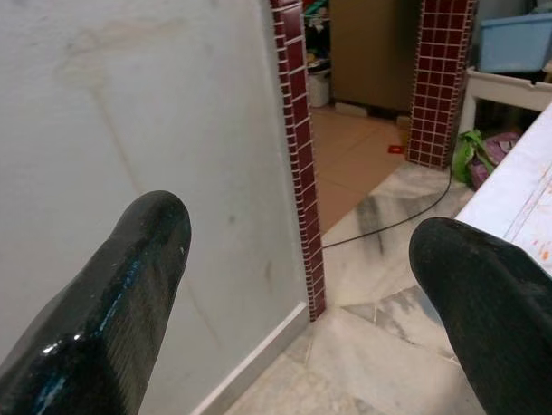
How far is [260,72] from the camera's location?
0.64 m

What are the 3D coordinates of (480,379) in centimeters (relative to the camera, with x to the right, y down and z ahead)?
(4.2, 3.5, 7.4)

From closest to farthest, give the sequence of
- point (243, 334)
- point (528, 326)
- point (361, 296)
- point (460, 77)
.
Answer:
point (528, 326) → point (243, 334) → point (361, 296) → point (460, 77)

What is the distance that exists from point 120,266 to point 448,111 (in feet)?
5.09

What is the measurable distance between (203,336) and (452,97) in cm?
122.1

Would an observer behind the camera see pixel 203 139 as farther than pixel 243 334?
No

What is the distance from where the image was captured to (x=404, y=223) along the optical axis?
51.79 inches

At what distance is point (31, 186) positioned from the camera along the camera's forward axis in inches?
17.29

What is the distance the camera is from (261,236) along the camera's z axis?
0.78m

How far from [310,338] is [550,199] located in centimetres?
83.5

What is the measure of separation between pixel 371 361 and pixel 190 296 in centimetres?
52.4

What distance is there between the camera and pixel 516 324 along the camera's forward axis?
64 mm

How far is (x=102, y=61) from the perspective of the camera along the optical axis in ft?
1.49

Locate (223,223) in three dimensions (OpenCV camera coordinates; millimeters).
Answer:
(-96, 30, 683)

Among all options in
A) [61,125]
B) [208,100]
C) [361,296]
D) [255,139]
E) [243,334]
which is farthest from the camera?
[361,296]

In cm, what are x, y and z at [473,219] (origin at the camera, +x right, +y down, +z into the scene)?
(14.3, 0.9, 26.3)

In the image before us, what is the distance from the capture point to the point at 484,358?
0.238 feet

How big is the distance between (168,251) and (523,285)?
0.236 feet

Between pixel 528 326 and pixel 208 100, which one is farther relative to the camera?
pixel 208 100

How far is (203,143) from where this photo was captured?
23.34 inches

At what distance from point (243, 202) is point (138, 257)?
2.091 feet

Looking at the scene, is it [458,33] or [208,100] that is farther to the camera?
[458,33]

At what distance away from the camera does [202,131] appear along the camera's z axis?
585mm
